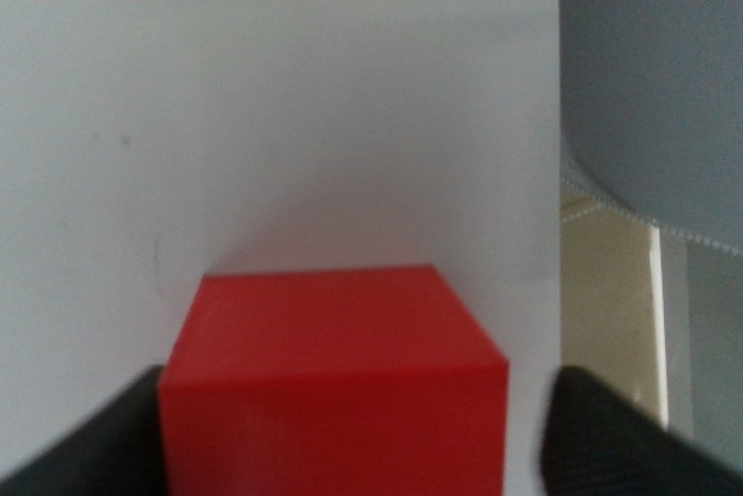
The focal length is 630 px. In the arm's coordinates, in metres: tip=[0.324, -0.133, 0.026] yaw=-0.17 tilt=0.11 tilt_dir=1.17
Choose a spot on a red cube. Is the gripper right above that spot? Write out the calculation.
Red cube: pixel (331, 383)
Where the gripper would land: (363, 417)
Gap right in the picture ≈ -0.007 m
Gap up in the picture ≈ 0.017 m
Picture right, in the arm's axes = (cos(yaw), sin(yaw)) = (cos(-0.17), sin(-0.17)) = (0.986, -0.169)
Picture up, in the arm's axes = (-sin(yaw), cos(yaw)) = (0.169, 0.986)
Move = gap right × picture right + gap up × picture up = -0.007 × (0.986, -0.169) + 0.017 × (0.169, 0.986) = (-0.004, 0.018) m
New position = tip + move = (0.324, -0.133) + (-0.004, 0.018) = (0.320, -0.115) m
Distance to move = √((-0.004)² + 0.018²) = 0.018 m
Lined up (within 0.02 m)? 0.018 < 0.02, so yes
